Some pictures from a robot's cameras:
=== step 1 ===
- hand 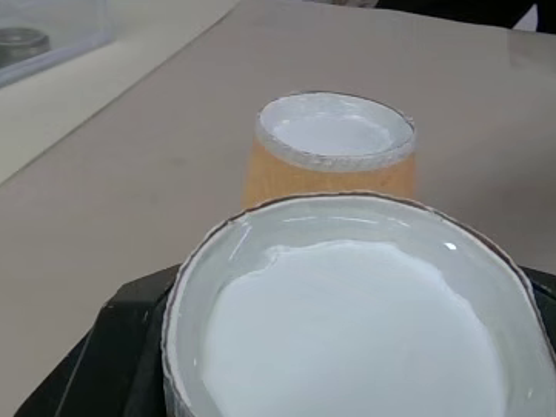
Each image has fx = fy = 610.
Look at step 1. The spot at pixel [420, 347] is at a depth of 75 mm.
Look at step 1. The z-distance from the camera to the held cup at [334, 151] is 190 mm.
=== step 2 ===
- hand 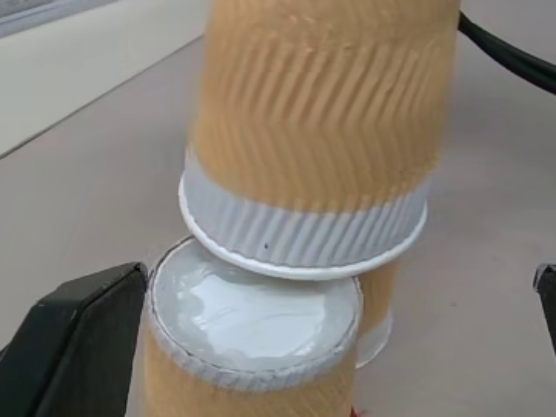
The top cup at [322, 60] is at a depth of 121 mm.
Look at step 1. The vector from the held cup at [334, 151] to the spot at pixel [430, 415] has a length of 129 mm.
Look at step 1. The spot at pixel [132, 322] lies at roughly 72 mm from the camera.
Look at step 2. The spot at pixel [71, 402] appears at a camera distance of 69 mm.
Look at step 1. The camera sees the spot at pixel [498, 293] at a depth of 78 mm.
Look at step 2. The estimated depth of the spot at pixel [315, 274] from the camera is 144 mm.
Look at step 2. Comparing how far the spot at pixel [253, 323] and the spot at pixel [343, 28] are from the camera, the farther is the spot at pixel [253, 323].
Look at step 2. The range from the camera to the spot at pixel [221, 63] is 131 mm.
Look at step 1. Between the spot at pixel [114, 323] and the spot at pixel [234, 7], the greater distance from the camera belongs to the spot at pixel [234, 7].
